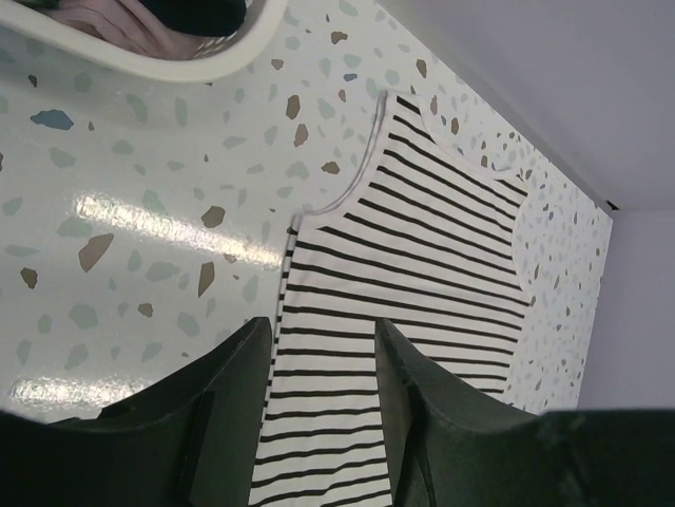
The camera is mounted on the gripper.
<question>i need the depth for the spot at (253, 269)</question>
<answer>325 mm</answer>
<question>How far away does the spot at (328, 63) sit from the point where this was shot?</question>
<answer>353 mm</answer>
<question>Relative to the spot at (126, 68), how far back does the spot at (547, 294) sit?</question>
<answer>464 mm</answer>
